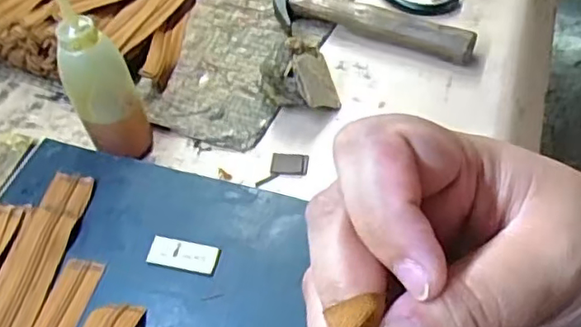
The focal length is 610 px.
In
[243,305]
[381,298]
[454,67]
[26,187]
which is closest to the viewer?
[381,298]

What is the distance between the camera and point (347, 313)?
0.154m

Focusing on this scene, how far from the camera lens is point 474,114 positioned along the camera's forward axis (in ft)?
1.715

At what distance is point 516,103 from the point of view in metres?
0.529

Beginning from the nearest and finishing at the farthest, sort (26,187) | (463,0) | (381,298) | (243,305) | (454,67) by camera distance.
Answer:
(381,298) < (243,305) < (26,187) < (454,67) < (463,0)

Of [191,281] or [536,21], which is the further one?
[536,21]

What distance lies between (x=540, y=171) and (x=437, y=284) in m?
0.059

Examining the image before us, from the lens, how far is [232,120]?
1.745 ft

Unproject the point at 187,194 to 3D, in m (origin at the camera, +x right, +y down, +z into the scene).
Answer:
(-0.077, 0.023, 0.460)

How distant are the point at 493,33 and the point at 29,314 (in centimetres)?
46.3

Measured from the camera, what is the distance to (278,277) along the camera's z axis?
0.415 m

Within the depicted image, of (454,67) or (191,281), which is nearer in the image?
(191,281)

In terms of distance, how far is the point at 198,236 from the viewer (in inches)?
17.15

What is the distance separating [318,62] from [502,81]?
0.165 meters

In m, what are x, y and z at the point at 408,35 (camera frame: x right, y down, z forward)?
(0.108, -0.117, 0.559)

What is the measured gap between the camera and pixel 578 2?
182.3 centimetres

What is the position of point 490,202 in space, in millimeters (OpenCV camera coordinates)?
(60, 12, 185)

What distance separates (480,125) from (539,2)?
20.4cm

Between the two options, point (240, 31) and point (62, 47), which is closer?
point (62, 47)

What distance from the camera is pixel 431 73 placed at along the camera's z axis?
549 millimetres

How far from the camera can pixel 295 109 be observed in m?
0.529

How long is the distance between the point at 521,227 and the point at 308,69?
0.346 meters

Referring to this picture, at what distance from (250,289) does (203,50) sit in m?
0.269
